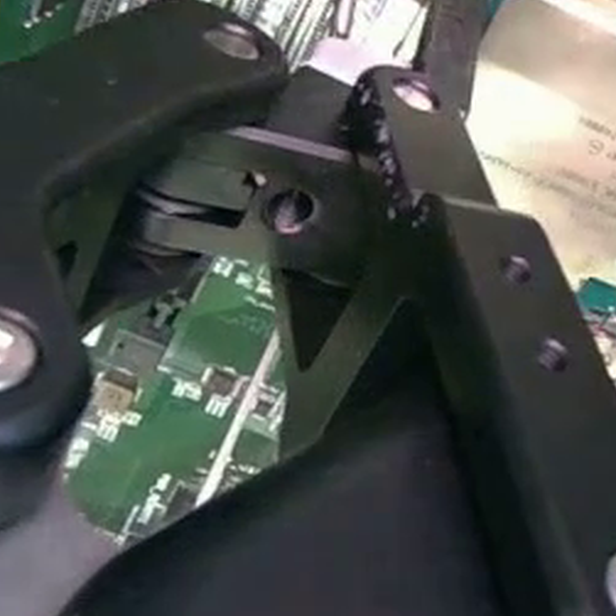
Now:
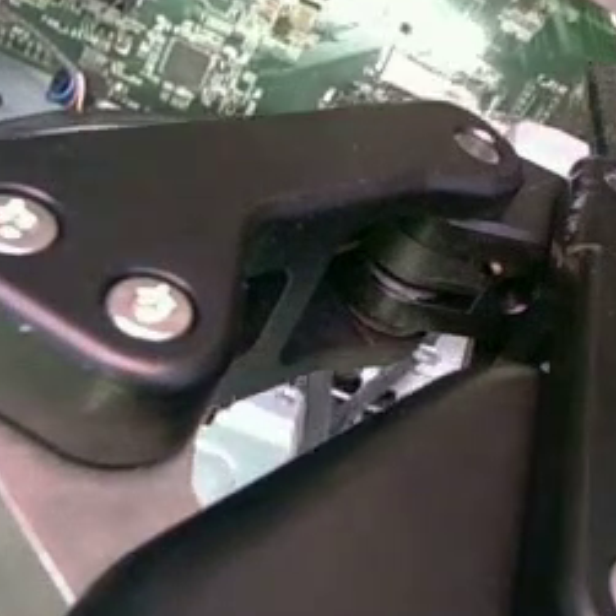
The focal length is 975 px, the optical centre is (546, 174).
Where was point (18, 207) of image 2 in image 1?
on the gripper
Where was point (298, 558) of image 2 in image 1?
on the gripper
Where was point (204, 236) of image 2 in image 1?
on the gripper
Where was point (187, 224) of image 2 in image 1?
on the gripper
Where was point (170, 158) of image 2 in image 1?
on the gripper
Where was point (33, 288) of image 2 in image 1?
on the gripper
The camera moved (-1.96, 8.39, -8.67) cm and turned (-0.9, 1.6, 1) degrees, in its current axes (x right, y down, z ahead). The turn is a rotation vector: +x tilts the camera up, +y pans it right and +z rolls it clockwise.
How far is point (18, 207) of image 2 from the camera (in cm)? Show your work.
Same point in image 1: it moves with the camera, so can't triangulate
Depth ≈ 7.1 cm
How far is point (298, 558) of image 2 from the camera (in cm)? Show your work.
Same point in image 1: it moves with the camera, so can't triangulate
Depth ≈ 6.1 cm
